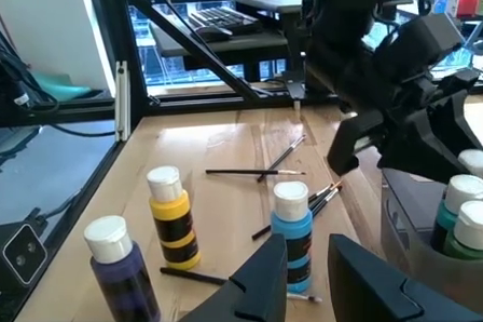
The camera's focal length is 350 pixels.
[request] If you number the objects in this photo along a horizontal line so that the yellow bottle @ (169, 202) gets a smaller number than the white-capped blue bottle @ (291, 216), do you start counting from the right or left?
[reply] left
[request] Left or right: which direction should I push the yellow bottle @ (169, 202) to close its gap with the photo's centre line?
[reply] right
